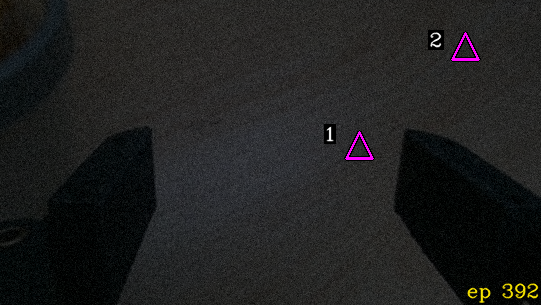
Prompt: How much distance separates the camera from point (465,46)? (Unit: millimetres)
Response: 304 mm

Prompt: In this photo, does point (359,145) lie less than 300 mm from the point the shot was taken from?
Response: yes

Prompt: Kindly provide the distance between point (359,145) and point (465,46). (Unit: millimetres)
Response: 147 mm

